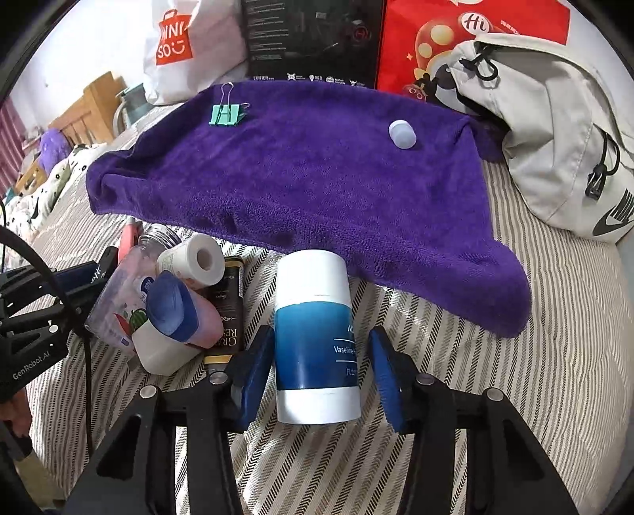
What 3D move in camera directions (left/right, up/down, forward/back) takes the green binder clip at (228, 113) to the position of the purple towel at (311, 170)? 99 mm right / 100 mm down / 40 mm back
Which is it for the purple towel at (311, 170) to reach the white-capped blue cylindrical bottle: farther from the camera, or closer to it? closer
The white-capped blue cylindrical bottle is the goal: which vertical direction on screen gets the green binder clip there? down
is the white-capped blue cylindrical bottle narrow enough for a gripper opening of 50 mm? yes
